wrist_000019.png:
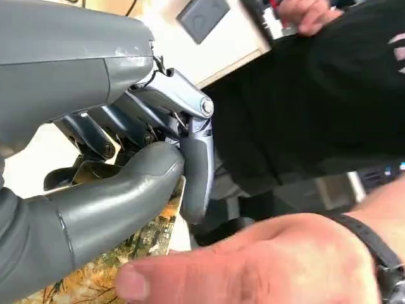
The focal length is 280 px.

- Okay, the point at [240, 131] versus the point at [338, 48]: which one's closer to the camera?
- The point at [338, 48]
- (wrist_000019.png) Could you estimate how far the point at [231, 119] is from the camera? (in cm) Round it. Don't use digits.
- Sixty centimetres
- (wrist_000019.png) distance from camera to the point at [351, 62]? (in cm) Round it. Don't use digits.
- Forty-four centimetres
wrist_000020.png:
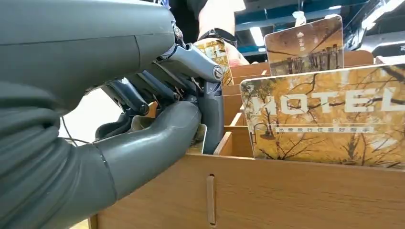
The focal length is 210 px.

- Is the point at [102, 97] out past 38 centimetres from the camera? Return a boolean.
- True
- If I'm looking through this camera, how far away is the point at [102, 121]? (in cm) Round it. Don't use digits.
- Sixty-two centimetres
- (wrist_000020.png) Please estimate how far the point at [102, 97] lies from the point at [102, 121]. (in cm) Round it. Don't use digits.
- Seven centimetres
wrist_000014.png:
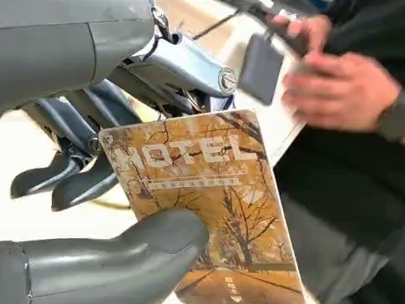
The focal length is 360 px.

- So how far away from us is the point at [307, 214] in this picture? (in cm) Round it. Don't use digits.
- Sixty-one centimetres
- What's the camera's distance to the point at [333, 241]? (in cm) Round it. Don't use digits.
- Fifty-nine centimetres
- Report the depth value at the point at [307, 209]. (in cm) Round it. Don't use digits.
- Sixty-two centimetres
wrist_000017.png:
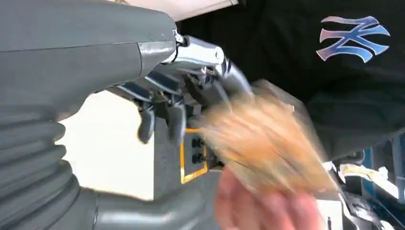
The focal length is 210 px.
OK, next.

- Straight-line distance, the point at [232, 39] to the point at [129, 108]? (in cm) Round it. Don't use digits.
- Thirty centimetres
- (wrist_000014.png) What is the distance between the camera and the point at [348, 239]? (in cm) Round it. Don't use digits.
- Fifty-nine centimetres
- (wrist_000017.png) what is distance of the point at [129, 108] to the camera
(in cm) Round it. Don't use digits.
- Forty-eight centimetres
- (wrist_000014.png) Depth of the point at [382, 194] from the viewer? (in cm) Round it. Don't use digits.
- Fifty-six centimetres
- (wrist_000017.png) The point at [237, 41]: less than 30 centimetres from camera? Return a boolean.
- False
